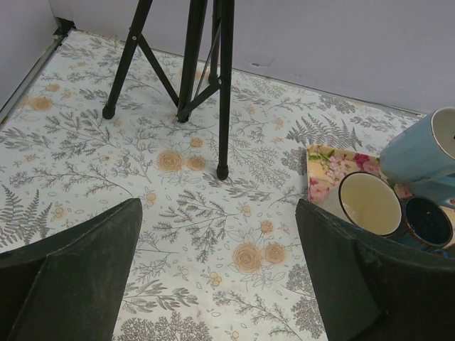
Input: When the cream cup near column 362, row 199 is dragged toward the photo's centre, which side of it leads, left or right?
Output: Left
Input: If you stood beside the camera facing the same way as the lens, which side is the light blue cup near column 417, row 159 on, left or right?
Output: Right
